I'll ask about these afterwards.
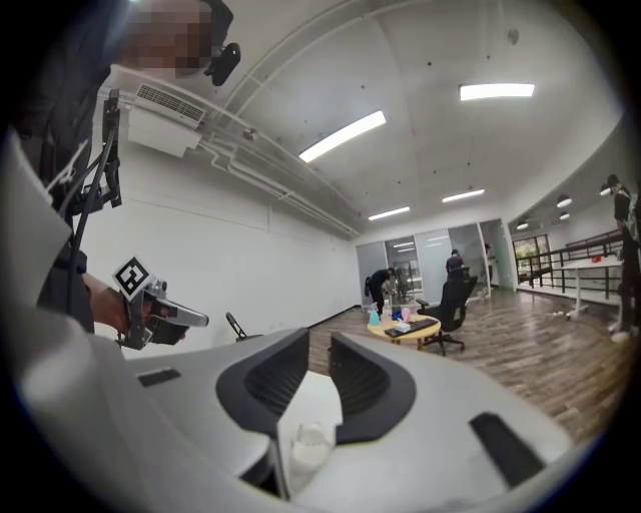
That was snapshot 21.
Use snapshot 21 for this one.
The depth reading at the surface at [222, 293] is 2.0m.
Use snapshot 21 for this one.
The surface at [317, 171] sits 3.5m from the camera.
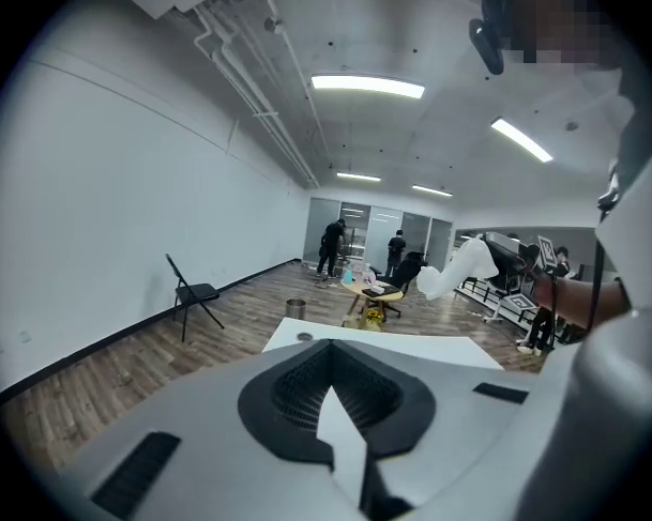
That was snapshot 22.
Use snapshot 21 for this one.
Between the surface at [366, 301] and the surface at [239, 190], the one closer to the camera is the surface at [239, 190].
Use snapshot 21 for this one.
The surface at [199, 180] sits 1.9m from the camera.
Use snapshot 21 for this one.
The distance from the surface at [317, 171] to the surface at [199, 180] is 2.7m.
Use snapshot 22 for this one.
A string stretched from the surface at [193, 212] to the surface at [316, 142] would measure 3.7m.
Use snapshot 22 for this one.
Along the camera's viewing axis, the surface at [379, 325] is 1.6m out.
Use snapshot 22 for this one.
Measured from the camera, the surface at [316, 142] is 3.9m away.
